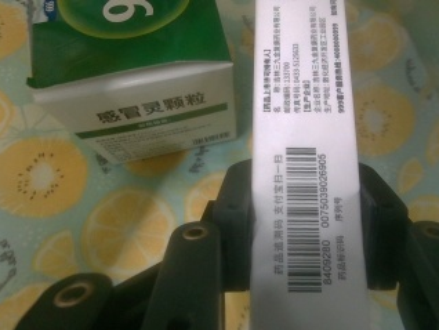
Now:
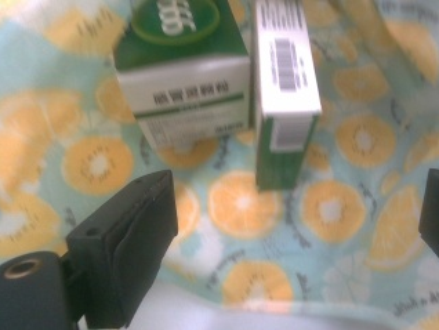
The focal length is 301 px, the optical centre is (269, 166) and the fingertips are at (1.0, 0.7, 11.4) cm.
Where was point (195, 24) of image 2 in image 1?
[152, 3]
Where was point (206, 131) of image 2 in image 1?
[181, 144]
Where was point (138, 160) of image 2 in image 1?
[94, 169]
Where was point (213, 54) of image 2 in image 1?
[180, 62]
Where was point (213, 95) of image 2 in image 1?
[184, 109]
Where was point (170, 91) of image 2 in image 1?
[121, 109]
